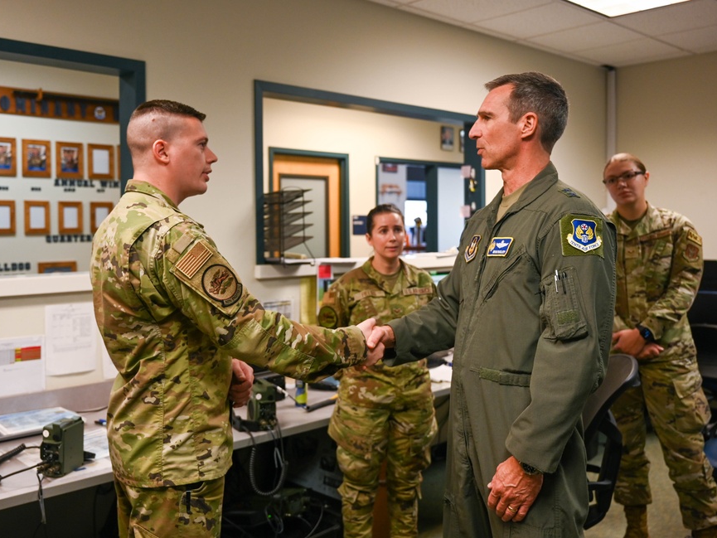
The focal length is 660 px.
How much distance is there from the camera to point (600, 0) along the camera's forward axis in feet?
12.2

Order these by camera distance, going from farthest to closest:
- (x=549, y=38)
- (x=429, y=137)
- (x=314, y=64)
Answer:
1. (x=429, y=137)
2. (x=549, y=38)
3. (x=314, y=64)

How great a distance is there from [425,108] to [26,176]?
2.69m

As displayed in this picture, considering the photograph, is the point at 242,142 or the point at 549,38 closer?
the point at 242,142

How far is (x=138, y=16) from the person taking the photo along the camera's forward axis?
281cm

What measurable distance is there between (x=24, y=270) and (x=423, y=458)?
3.19 m

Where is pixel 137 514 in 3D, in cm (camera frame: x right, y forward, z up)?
(-57, 169, -63)

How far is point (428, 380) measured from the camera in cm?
281

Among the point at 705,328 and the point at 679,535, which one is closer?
the point at 679,535

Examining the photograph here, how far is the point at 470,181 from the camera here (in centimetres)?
446

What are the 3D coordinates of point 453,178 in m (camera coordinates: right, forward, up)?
(1.14, 7.96, 1.08)

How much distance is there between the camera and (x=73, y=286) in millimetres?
2693

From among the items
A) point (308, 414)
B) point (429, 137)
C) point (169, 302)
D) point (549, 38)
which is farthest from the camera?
point (429, 137)

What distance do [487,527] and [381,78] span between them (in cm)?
274

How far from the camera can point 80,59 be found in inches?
104

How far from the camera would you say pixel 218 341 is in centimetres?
161

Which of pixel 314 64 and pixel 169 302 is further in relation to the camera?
pixel 314 64

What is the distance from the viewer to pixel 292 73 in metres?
3.35

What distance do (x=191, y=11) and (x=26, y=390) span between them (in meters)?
1.77

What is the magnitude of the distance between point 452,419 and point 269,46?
224 centimetres

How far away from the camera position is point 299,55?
3.38 m

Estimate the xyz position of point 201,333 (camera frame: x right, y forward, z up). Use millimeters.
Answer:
(-407, 1706, -167)

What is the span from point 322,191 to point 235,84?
2.86 meters
